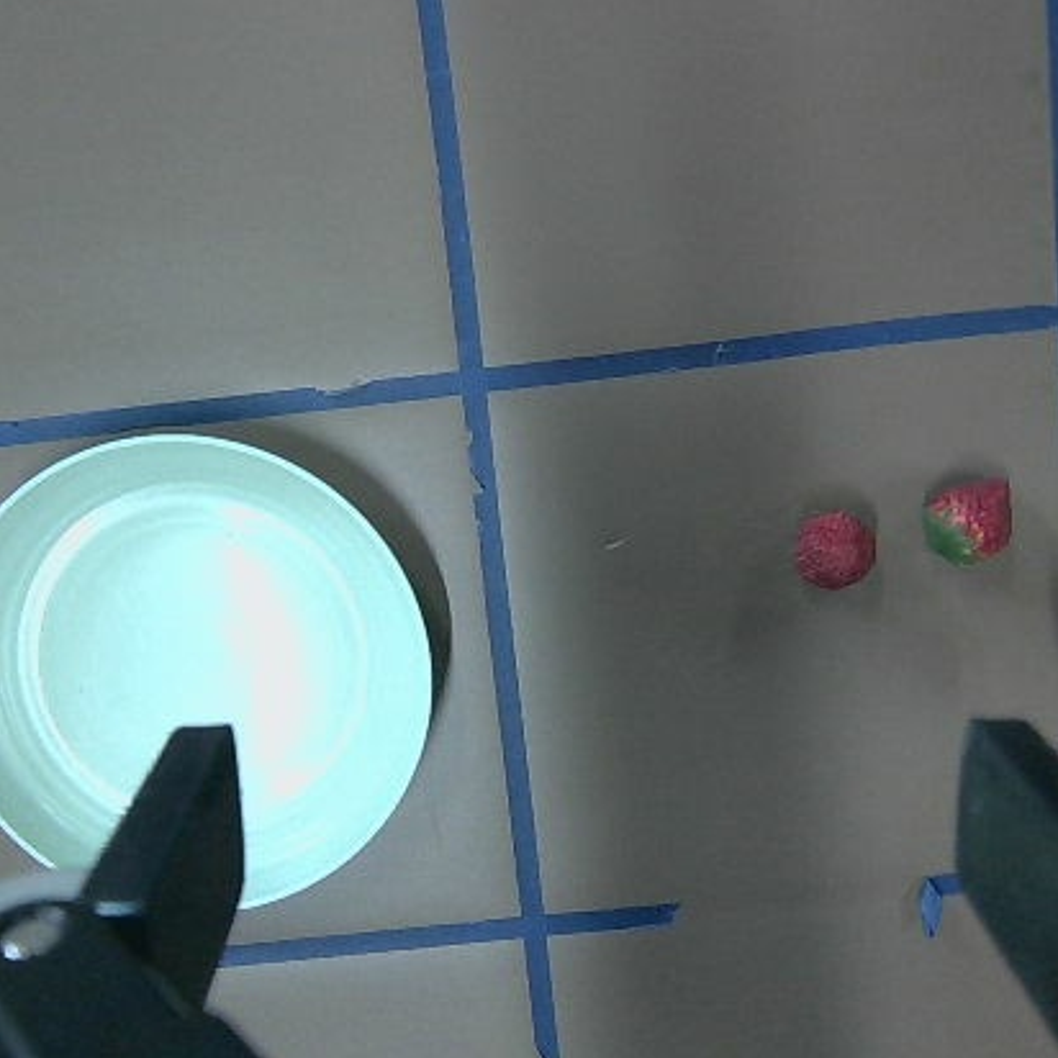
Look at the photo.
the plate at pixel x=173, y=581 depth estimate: 49 centimetres
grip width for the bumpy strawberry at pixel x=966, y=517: 3 centimetres
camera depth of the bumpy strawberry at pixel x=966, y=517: 46 centimetres
